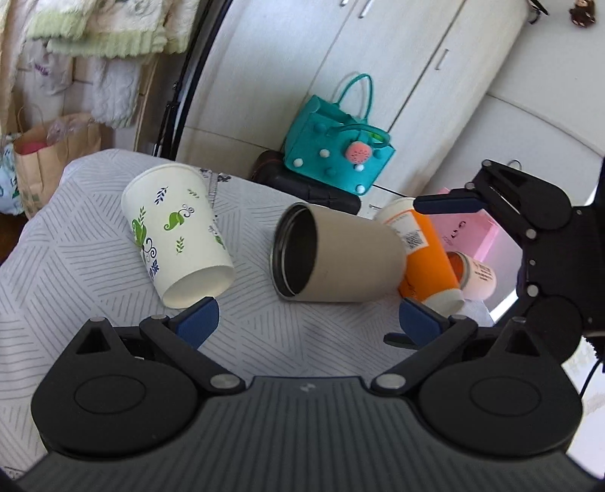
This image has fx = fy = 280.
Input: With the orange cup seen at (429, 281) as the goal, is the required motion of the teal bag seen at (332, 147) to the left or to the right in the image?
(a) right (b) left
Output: (a) right
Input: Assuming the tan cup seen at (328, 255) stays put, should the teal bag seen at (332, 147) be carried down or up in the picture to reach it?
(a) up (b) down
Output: (b) down
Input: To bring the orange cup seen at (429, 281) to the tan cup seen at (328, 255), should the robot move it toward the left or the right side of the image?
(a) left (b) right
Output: (a) left
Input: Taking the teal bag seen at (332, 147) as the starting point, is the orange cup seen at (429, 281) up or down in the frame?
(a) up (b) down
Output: (b) down
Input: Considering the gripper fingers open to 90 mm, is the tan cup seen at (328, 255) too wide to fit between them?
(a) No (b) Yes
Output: (a) No
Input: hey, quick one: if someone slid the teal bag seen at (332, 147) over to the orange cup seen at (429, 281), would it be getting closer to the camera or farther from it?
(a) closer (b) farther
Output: (a) closer
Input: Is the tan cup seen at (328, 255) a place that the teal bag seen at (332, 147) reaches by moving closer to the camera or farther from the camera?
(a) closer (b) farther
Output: (a) closer
